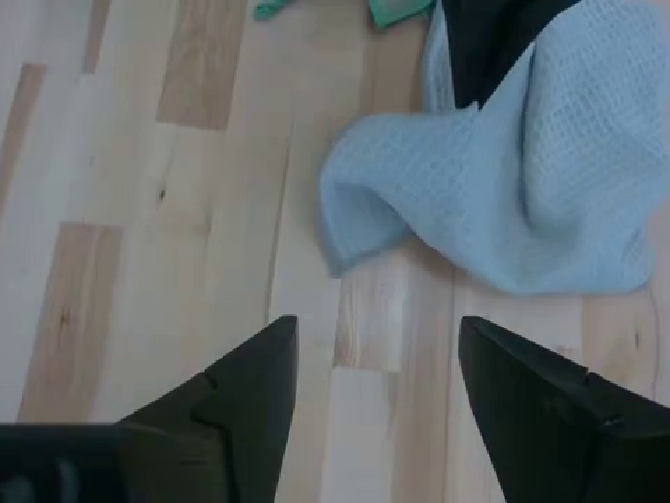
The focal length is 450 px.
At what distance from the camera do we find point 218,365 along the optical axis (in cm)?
7.5

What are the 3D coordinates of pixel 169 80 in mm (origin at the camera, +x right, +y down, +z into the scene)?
(-112, -116, 306)

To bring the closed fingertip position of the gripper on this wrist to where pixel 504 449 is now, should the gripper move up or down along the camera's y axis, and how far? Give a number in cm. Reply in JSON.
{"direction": "down", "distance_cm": 1.8}

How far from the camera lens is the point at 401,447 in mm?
284

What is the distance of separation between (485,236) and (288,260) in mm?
129

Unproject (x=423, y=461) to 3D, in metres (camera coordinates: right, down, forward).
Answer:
(0.056, 0.133, 0.284)

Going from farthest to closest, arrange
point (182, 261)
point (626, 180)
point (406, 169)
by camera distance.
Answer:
point (626, 180), point (182, 261), point (406, 169)

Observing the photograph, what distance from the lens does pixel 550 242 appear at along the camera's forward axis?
0.306 meters

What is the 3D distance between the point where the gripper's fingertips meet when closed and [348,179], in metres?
0.163

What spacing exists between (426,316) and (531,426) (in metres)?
0.231

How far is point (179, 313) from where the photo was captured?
279mm

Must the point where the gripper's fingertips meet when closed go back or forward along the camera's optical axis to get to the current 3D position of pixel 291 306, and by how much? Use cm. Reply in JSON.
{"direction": "forward", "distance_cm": 18.1}

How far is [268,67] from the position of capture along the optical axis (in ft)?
1.045

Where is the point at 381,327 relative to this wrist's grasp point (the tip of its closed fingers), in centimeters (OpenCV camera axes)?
(2.0, 3.1, 18.7)

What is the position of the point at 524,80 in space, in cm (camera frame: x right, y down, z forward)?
(13.9, -12.6, 33.1)

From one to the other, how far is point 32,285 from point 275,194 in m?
0.156

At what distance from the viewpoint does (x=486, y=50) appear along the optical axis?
0.210 metres

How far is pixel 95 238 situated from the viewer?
279mm

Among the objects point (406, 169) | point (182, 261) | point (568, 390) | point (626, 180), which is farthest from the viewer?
point (626, 180)

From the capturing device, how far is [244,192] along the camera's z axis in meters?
0.299

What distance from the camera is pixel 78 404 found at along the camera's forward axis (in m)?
0.261

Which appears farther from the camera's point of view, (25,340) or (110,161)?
(110,161)

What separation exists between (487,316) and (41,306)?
0.283 meters

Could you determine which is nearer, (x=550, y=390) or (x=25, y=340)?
(x=550, y=390)

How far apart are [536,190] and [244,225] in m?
0.201

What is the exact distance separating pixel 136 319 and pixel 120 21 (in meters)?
0.202
